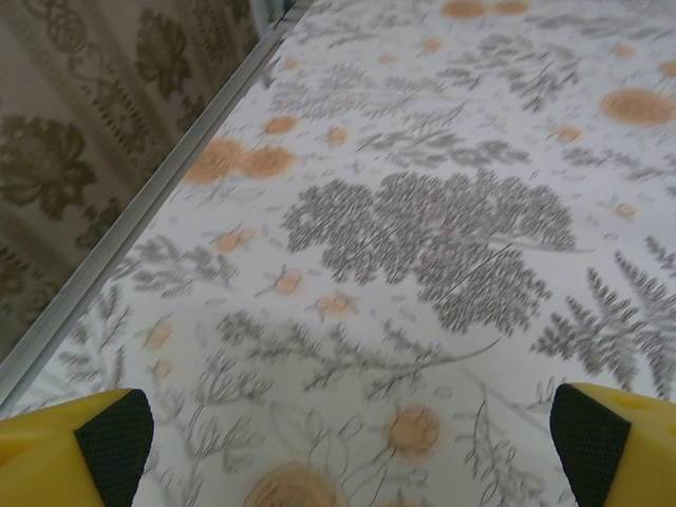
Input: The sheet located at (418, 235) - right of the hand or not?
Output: Yes
